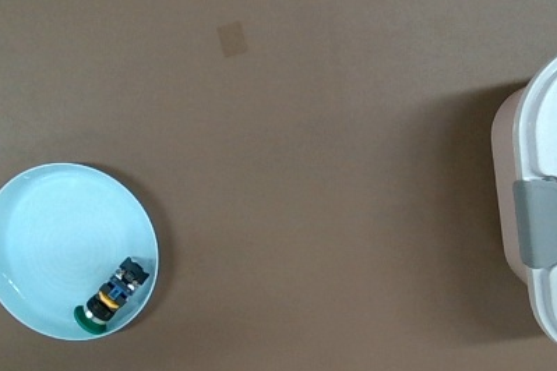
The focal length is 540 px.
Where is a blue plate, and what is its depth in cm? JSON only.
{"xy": [63, 223], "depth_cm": 56.4}
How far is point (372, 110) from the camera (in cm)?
52.7
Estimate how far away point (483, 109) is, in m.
0.522
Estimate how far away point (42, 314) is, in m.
0.581
